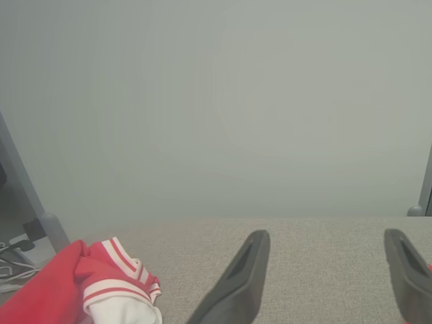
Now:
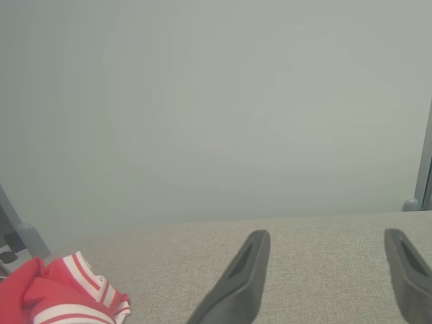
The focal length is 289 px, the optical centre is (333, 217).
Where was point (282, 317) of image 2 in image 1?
[296, 303]
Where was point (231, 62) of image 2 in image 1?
[251, 70]
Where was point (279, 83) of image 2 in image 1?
[296, 92]
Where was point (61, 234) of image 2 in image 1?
[81, 225]
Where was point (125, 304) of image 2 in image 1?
[155, 286]
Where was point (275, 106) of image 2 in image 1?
[290, 113]
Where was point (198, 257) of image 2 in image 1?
[218, 248]
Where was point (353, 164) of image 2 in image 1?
[361, 170]
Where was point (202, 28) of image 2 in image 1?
[226, 38]
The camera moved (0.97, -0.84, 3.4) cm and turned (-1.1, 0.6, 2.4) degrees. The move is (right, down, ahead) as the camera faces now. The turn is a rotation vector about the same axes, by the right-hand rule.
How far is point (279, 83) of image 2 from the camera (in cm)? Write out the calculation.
Same point in image 1: (296, 92)
Lens distortion: small
Corrected for the turn = (296, 92) rotated by (1.1, -0.6, -2.4) degrees = (287, 87)
Parallax in x = 287 - 279 = 8 px, too small to triangulate
Depth ≈ 58.8 cm
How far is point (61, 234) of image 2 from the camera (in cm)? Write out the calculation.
Same point in image 1: (81, 225)
Lens distortion: too large to triangulate
Depth ≈ 67.6 cm
